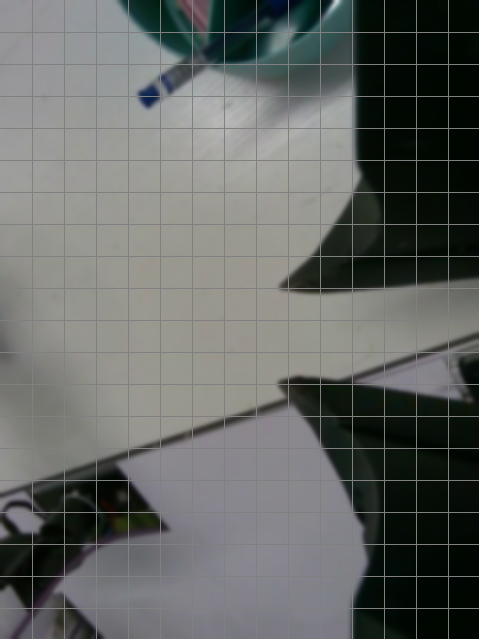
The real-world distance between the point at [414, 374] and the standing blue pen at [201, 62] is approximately 11.2in.
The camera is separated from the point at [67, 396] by 18.8in.
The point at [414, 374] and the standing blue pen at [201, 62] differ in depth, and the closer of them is the standing blue pen at [201, 62].
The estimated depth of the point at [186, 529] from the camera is 20.5in.
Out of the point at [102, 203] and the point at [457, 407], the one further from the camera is the point at [102, 203].
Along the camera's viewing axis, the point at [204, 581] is 22.3in out.
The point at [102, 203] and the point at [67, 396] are 9.9in apart.
